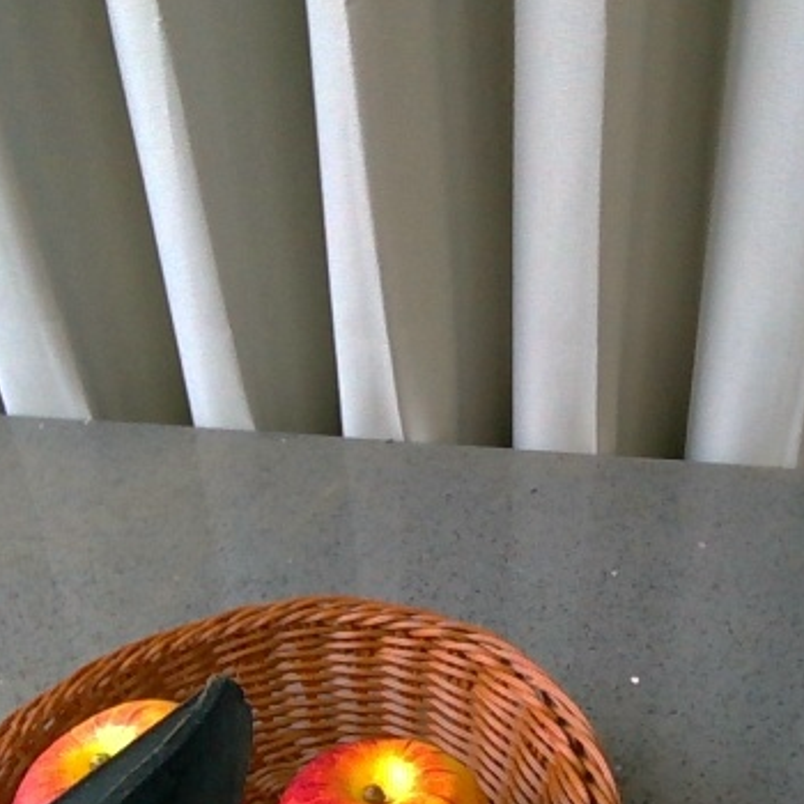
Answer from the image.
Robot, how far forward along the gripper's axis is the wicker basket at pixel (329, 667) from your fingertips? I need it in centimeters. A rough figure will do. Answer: 24 cm
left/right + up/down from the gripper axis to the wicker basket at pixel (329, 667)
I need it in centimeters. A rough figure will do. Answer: 10 cm to the left / 19 cm down
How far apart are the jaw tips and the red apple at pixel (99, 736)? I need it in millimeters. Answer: 285 mm
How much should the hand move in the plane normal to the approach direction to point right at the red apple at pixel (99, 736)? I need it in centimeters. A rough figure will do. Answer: 16 cm to the left / 16 cm down
